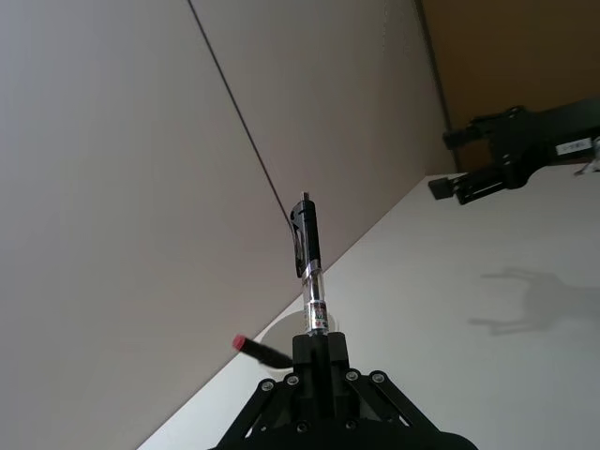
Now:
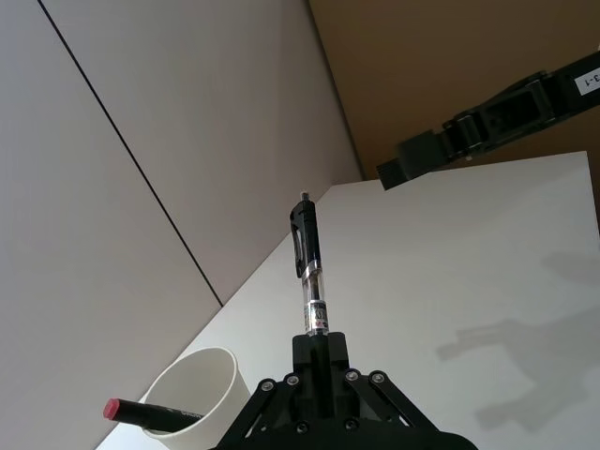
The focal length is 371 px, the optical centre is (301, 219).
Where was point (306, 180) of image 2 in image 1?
[402, 169]
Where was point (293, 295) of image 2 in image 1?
[381, 274]
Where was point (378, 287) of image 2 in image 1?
[471, 279]
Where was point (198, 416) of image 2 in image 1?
hidden
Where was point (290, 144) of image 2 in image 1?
[390, 132]
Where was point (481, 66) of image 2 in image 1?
out of view
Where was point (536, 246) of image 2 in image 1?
out of view
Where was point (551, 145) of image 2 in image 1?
out of view
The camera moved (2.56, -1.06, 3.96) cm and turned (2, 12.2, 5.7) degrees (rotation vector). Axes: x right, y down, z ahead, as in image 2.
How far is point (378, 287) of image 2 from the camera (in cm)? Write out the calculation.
Same point in image 1: (471, 279)
Lens distortion: small
Without the rotation = (471, 279) rotated by (-2, -12.2, -5.7) degrees = (389, 275)
Parallax in y = 275 - 287 = -12 px
Pixels from centre = 275 - 219 = 56 px
Depth = (focal length · move down - pixels from centre · move ahead) / parallax = (371 · (-1.06) - 56 · 3.96) / (-12) = (-393.26 - 221.76) / (-12) = -615.02 / (-12) = 51.3 cm
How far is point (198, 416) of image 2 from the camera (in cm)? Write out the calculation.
Same point in image 1: hidden, so can't triangulate
Depth by eye ≈ 30.4 cm
